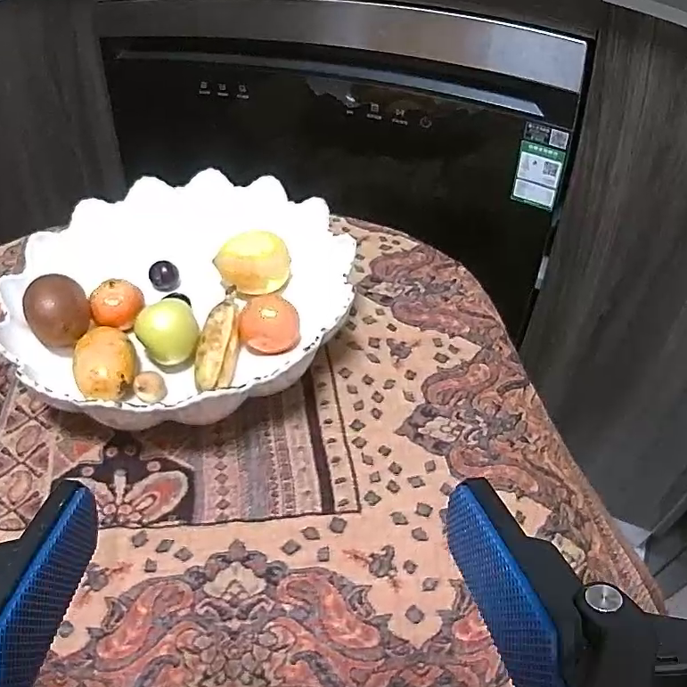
Input: Which direction, right or left, would a robot push the white scalloped bowl located at (324, 248) to get it to the green apple?
Output: left
Input: The dark built-in dishwasher is fixed in place; which horizontal direction should the spotted banana be shifted to reach it?
Output: right
Input: Does the green apple stay within the width that fits between gripper fingers opened to 8.9 centimeters? Yes or no?
Output: Yes
Input: As the image shows it, is the mango left or right of the spotted banana?
Output: left
